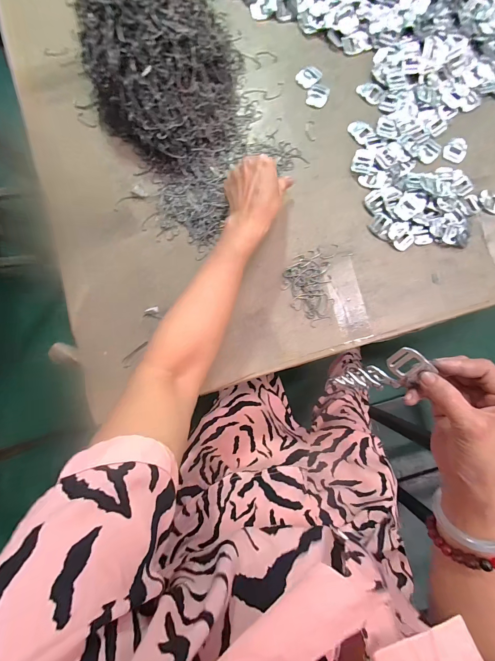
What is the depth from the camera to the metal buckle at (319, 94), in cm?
46.7
